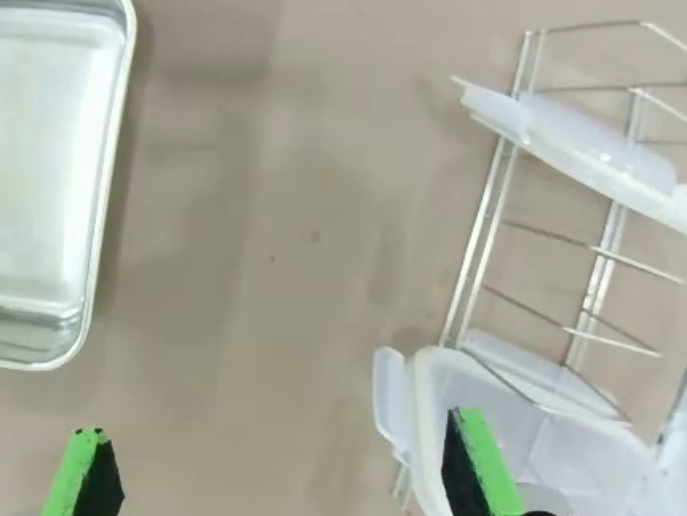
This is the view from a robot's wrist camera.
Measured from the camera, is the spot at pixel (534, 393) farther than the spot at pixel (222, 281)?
Yes.

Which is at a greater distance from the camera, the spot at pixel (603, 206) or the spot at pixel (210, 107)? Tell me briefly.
The spot at pixel (603, 206), I'd say.

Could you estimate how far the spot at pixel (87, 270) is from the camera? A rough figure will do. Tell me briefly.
Approximately 29 centimeters.

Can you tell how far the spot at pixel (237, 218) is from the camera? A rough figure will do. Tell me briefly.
Close to 30 centimeters.

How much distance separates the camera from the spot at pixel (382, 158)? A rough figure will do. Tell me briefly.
I'd estimate 31 centimeters.

